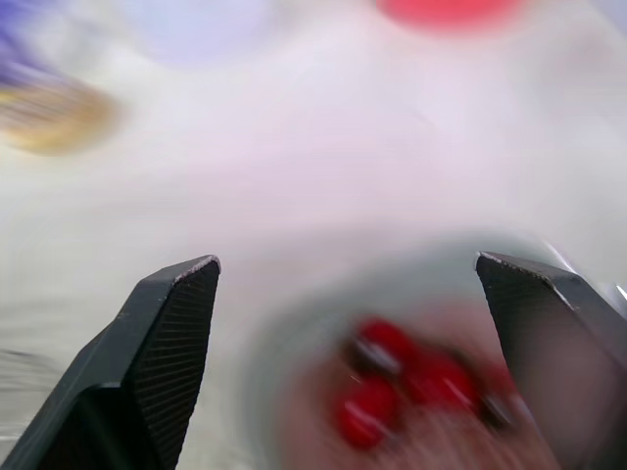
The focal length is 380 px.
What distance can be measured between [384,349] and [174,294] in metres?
0.126

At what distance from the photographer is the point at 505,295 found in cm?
8.8

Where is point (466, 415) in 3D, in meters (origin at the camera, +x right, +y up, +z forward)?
(0.064, -0.077, 0.163)

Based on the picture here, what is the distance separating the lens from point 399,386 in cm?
16.9

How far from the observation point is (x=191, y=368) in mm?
78

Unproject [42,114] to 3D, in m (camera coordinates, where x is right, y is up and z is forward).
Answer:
(-0.243, 0.107, 0.338)

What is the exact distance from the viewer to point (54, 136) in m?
0.336

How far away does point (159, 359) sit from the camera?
0.063 meters

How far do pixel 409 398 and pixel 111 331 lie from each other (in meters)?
0.140

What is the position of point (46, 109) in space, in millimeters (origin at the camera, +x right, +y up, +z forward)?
(-242, 113, 341)

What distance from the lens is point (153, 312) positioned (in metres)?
0.065

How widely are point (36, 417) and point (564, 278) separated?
0.301 ft

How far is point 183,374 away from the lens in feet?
0.240

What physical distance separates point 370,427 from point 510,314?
9.9cm

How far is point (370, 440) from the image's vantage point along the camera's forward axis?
0.158 meters

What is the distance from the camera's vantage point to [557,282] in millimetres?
71

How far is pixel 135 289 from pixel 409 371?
136mm
